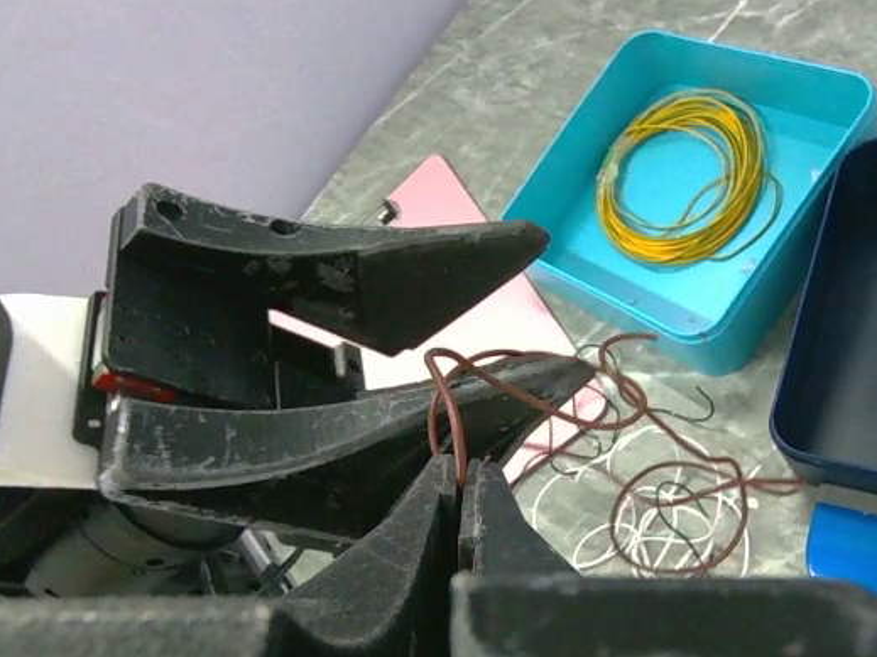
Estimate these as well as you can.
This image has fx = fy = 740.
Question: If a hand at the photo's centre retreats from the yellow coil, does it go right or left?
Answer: Left.

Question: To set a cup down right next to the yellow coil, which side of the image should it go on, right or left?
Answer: Right.

